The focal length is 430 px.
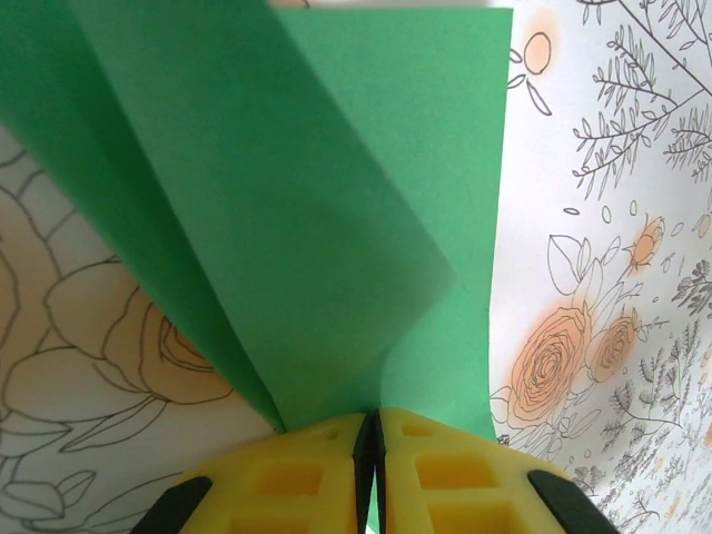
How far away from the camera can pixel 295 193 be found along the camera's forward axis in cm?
6.9

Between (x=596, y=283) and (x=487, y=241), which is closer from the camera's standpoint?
(x=487, y=241)

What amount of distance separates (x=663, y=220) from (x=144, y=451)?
16.6cm

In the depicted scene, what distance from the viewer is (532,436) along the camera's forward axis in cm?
14.0

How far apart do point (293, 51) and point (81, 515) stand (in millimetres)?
75

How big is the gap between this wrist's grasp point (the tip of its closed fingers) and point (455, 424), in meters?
0.03

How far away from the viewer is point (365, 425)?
0.270 feet

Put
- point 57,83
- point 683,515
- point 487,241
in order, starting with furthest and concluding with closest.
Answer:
point 683,515 > point 487,241 > point 57,83

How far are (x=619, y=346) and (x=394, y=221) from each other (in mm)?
124

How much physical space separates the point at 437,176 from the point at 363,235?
19 mm

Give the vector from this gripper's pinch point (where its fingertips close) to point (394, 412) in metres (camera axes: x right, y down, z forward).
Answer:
(0.005, -0.006, -0.008)

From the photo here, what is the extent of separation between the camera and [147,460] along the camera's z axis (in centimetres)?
6.7

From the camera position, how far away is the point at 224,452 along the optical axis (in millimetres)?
75

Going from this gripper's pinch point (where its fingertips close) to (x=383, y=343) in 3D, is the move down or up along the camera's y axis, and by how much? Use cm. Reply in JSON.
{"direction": "up", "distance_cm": 1.9}

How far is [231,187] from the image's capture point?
63mm

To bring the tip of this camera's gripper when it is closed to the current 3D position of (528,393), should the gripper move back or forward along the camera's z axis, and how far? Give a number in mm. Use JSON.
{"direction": "forward", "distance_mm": 36}

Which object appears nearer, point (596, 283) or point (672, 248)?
point (596, 283)

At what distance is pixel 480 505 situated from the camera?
0.189ft

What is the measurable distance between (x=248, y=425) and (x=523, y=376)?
83 millimetres

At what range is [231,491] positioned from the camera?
61mm

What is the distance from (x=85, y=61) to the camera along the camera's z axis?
49 millimetres

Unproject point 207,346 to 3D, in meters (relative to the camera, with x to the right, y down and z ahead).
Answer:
(-0.024, 0.012, 0.067)

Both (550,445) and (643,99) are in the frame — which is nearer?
(643,99)

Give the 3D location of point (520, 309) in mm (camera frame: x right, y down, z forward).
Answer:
(42, 11, 113)

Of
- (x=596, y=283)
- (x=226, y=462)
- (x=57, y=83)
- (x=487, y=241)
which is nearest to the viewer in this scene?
(x=57, y=83)

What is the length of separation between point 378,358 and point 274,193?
1.64 inches

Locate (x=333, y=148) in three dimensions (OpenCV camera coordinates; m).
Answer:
(-0.004, -0.019, 0.070)
